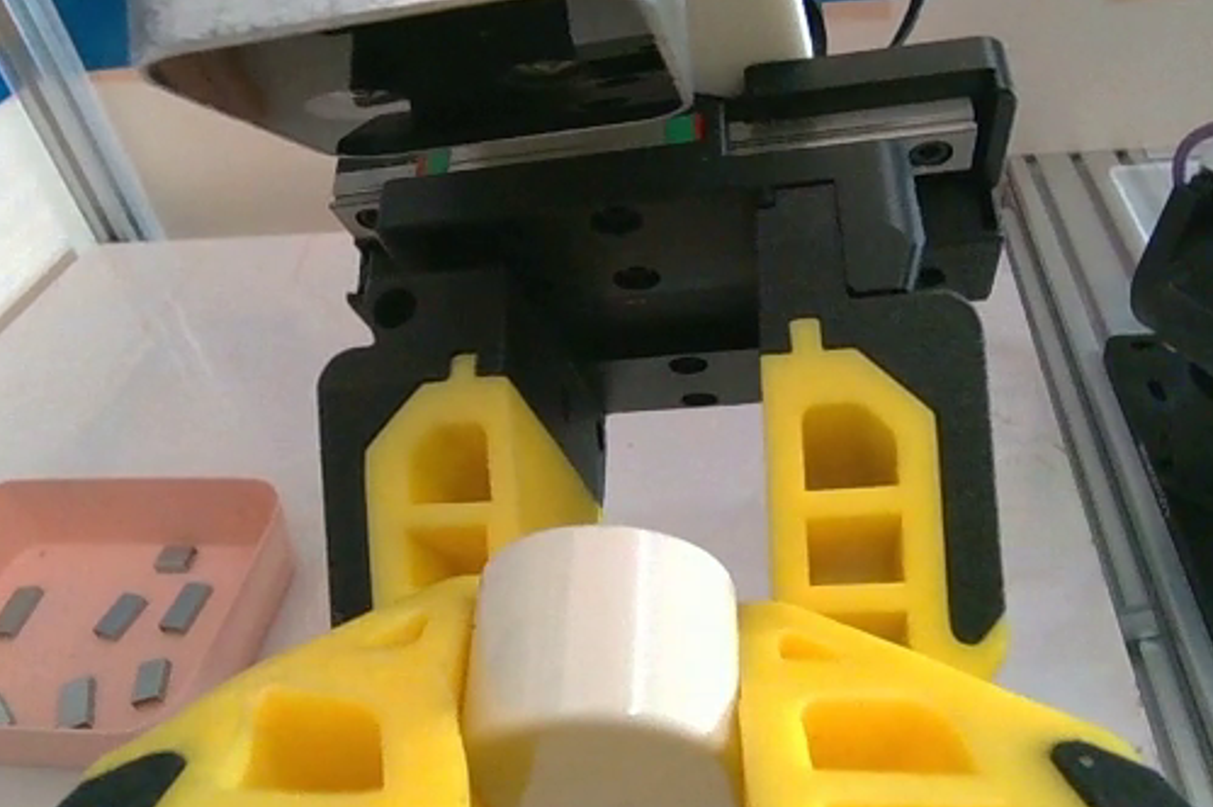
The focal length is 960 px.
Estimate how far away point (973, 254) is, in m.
0.137
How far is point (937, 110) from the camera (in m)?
0.125
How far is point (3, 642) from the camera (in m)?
0.461
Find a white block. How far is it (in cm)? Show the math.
Pixel: (599, 706)
Endpoints: (465, 705), (734, 699)
Size in pixels = √((734 - 465)² + (705 - 699)²) = 269 px
Real size ≈ 2.0 cm
Depth = focal length · real size / size in pixels = 960 · 2.0 / 269 = 7.1 cm
